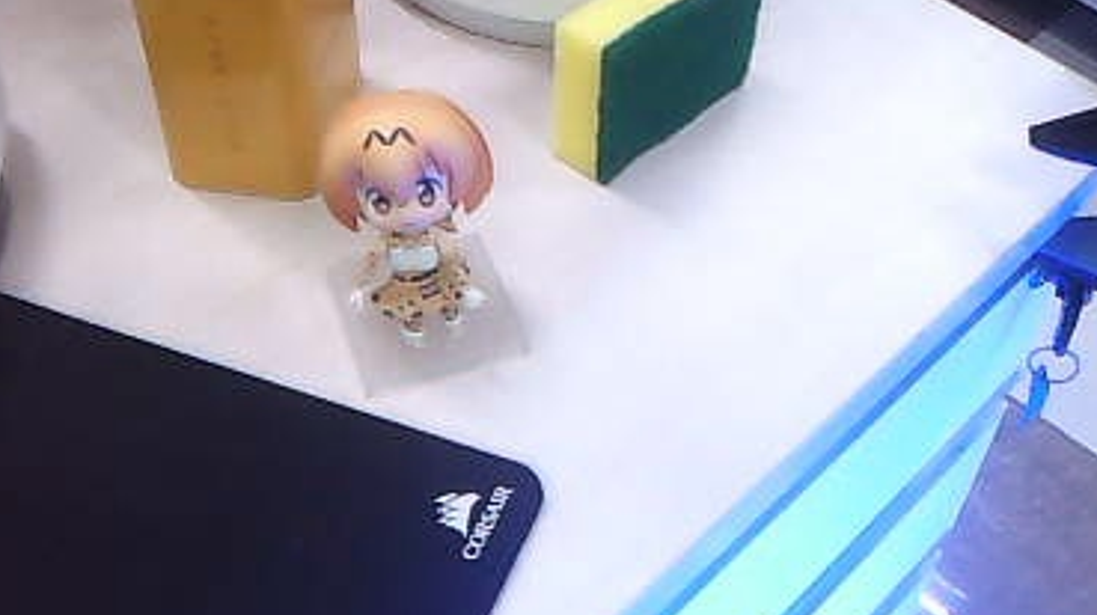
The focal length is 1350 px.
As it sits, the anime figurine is 4 inches tall.
